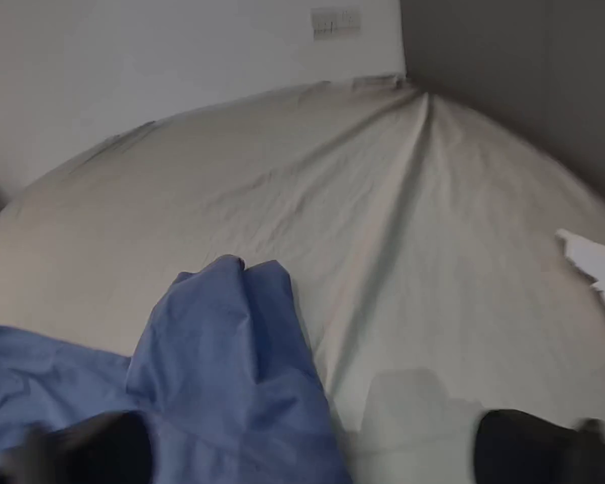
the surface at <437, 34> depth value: 0.628 m
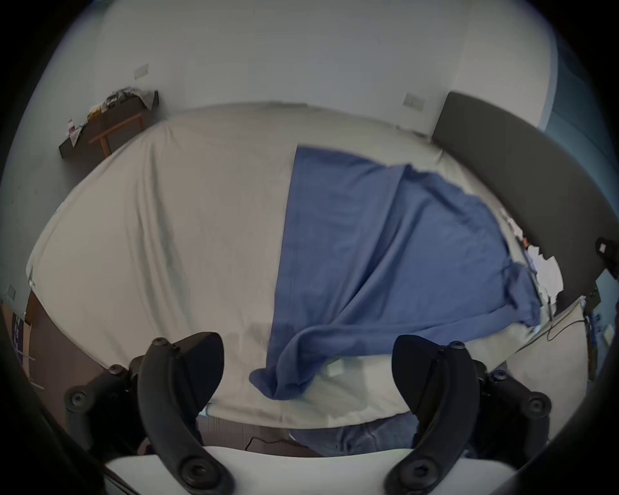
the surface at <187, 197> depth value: 0.226 m
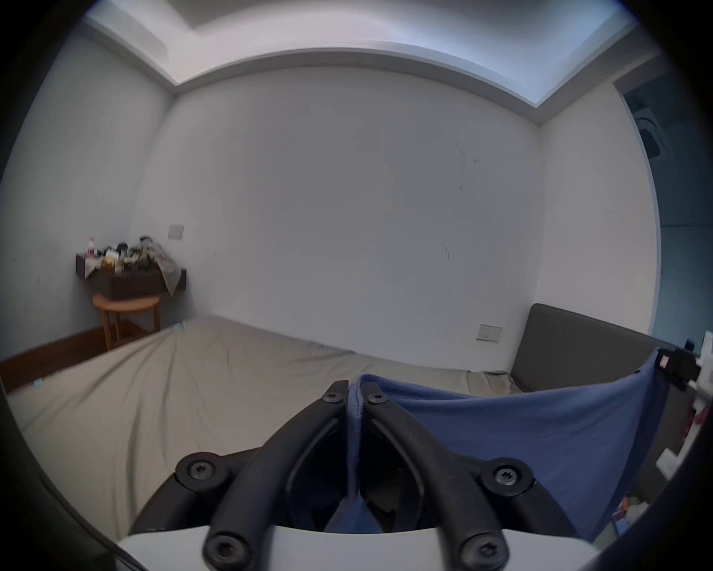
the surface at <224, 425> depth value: 0.467 m
